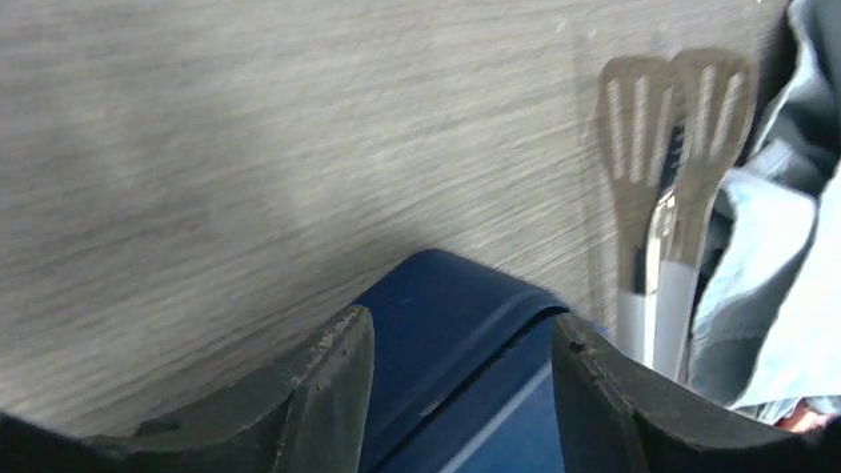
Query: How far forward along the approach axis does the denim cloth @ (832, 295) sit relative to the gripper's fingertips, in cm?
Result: 13.0 cm in the pointing direction.
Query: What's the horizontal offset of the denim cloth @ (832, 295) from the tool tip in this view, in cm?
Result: I'd say 23.7 cm to the right.
